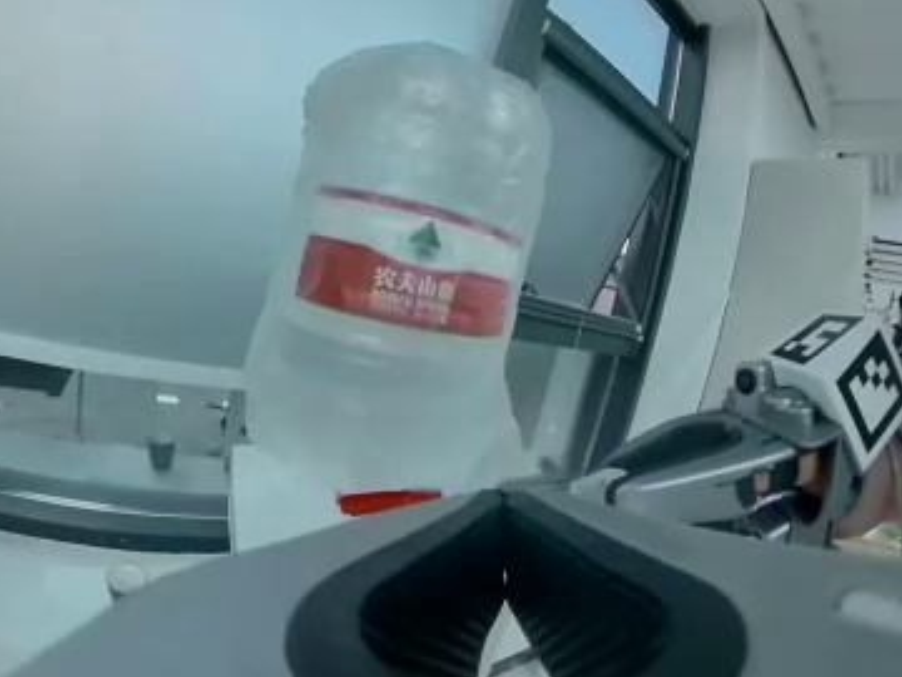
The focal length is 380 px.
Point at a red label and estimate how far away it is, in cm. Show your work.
Pixel: (347, 277)
Edge pixels: (396, 325), (410, 264)
Size in pixels = sqrt((410 - 396)**2 + (325 - 264)**2) = 63 px
True size ~ 5.0 cm
Distance = focal length * true size / size in pixels = 380 * 5.0 / 63 = 30.2 cm
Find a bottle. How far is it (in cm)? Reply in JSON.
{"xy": [377, 362], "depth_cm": 29.7}
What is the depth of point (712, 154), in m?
1.38
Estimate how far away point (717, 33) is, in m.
1.42
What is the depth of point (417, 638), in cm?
6.2
